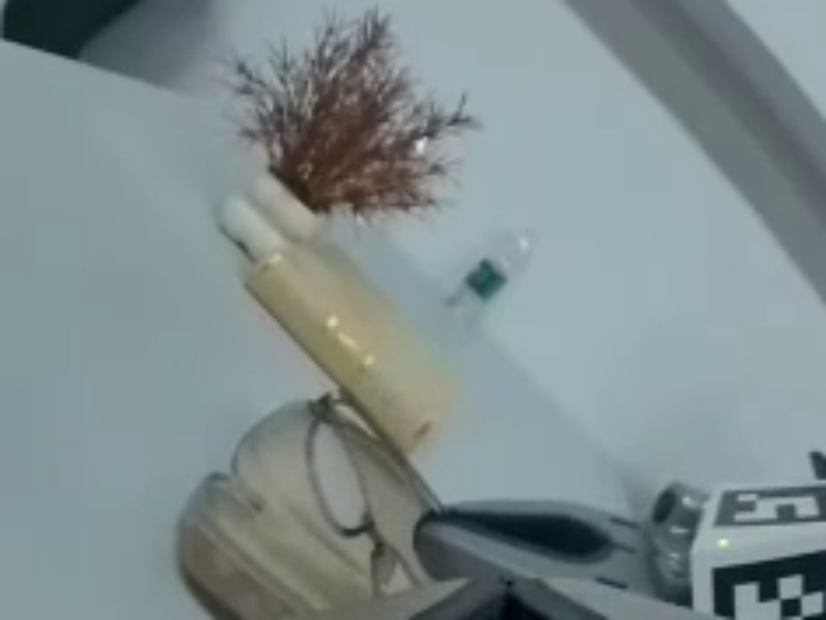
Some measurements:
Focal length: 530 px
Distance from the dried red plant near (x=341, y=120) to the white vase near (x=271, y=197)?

around 10.9 cm

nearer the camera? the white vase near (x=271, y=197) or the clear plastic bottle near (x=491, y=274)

the white vase

